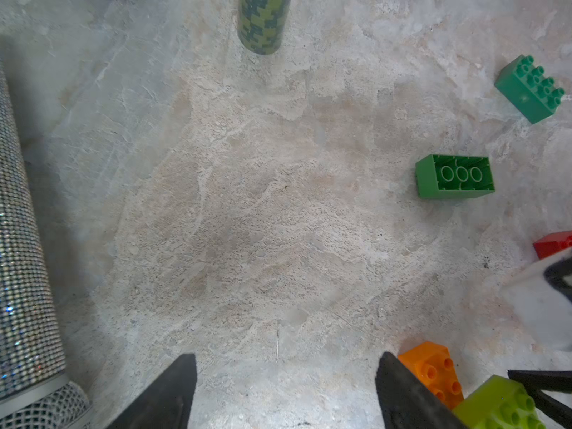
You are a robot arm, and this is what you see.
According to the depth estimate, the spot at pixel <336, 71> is 8.9 inches from the camera.
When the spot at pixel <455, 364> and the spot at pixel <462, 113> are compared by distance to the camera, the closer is the spot at pixel <455, 364>.
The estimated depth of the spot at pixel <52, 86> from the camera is 6.6 inches.
